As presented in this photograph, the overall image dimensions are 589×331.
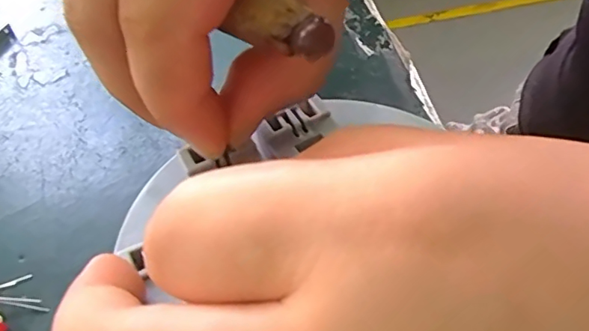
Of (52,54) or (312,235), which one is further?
(52,54)

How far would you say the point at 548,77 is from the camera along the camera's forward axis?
0.329m

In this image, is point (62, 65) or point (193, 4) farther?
point (62, 65)

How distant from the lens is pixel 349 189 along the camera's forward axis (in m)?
0.074

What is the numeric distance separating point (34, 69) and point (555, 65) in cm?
29.3

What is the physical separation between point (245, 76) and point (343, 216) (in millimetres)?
69

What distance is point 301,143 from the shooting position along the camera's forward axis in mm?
149

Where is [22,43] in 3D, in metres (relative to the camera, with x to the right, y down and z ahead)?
(-0.122, -0.055, 0.229)

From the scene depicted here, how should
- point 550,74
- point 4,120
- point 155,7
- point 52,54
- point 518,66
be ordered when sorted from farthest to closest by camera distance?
point 518,66 > point 550,74 > point 52,54 > point 4,120 > point 155,7

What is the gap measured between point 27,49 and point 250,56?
14.5 cm

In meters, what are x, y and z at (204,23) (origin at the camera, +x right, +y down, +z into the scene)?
(-0.019, -0.030, 0.110)

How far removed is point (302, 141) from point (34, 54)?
0.142m

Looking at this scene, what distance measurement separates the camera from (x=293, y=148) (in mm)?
149

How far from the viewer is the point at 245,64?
131 mm

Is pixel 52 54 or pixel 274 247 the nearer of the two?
pixel 274 247

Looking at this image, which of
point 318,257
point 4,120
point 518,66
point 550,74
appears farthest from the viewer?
point 518,66

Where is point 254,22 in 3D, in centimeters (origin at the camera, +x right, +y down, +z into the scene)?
(-0.9, -3.2, 11.7)

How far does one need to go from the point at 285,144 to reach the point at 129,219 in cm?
4.8

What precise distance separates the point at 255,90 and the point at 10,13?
178mm

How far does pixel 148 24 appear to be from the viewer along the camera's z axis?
0.351 ft

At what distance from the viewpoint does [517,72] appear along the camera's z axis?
0.448 m

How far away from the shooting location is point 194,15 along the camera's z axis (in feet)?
0.353

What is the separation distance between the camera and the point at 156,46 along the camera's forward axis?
0.109 m
